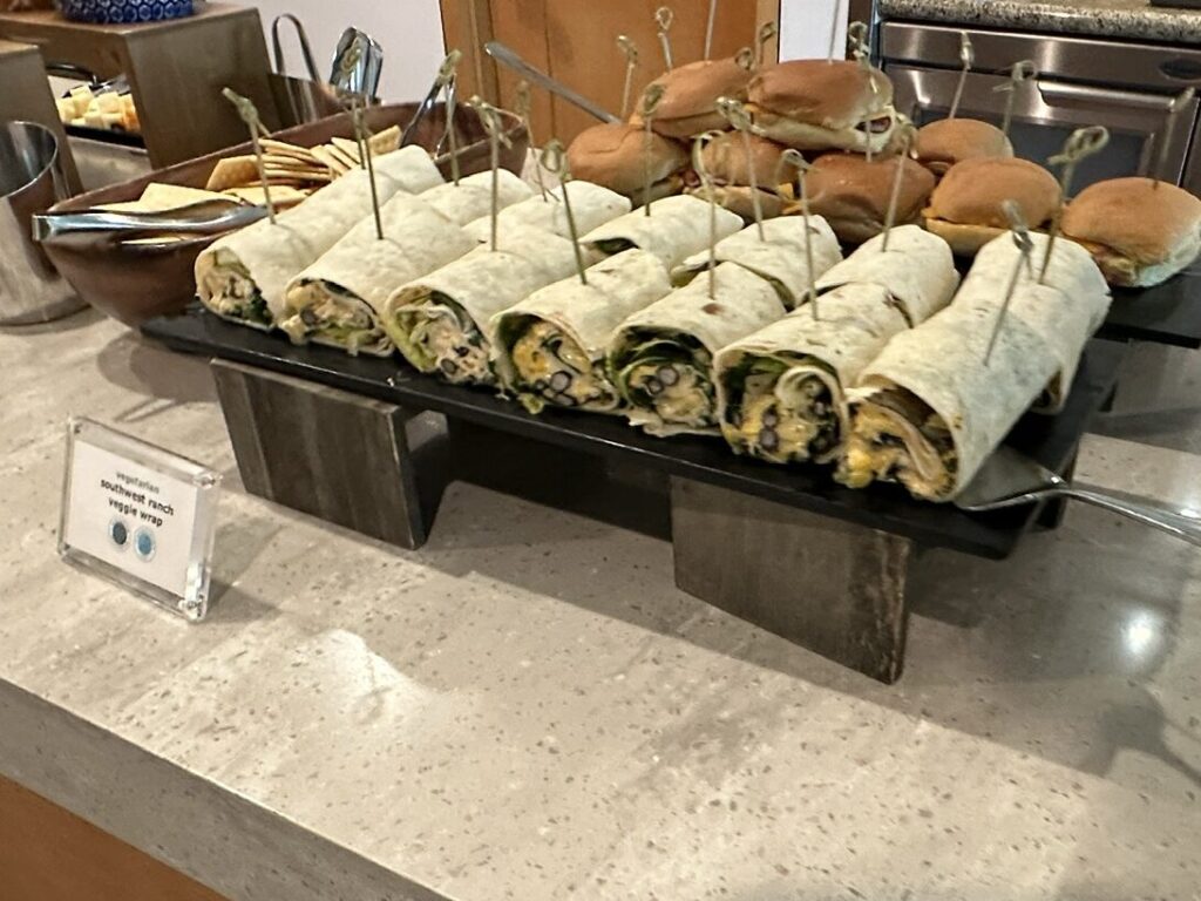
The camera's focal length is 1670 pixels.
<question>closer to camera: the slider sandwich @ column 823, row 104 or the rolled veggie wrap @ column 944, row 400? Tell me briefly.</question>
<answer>Pretty sure it's the rolled veggie wrap.</answer>
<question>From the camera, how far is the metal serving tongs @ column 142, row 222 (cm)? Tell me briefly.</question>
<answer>It's about 111.6 cm away.</answer>
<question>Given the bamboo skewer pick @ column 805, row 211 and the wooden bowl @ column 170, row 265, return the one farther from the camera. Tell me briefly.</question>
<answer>That would be the wooden bowl.</answer>
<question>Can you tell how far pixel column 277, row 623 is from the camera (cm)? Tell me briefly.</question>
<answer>The depth is 92.4 cm.</answer>
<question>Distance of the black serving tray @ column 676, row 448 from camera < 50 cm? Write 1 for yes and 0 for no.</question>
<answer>0</answer>
